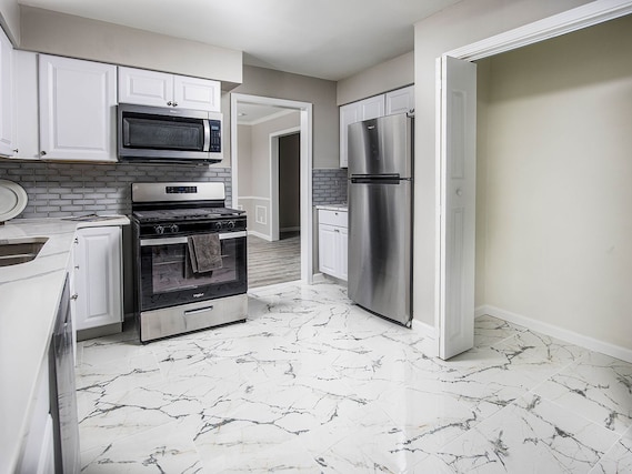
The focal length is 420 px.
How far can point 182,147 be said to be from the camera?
349 centimetres

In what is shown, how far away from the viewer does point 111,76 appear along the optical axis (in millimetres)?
3238

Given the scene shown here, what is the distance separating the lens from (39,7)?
295 centimetres

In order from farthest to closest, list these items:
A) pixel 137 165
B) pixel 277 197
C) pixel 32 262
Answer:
pixel 277 197 > pixel 137 165 > pixel 32 262

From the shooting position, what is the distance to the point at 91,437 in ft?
6.55

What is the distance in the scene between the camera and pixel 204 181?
4.02 metres

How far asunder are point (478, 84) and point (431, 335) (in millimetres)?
2078

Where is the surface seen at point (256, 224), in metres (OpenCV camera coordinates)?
(-1.30, -0.27, 9.25)

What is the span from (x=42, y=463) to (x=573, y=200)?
10.9 feet

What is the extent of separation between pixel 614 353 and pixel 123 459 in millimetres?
3012

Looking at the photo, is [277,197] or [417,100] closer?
[417,100]

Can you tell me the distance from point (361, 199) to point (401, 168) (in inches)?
21.4

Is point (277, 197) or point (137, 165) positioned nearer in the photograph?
point (137, 165)

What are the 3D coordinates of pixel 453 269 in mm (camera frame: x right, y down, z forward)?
(909, 212, 2770)

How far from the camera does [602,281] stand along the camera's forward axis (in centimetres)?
289

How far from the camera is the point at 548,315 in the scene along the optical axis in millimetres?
3257

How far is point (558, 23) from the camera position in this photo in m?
2.21

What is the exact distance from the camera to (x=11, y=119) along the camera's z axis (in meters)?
2.87

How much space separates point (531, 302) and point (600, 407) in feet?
4.15

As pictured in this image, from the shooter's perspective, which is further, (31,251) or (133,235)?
(133,235)

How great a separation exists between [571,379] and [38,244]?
10.3ft

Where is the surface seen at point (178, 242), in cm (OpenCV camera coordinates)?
(-103, 4, 320)

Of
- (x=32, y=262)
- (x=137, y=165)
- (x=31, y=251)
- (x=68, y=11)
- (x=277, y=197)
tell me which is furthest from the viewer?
(x=277, y=197)
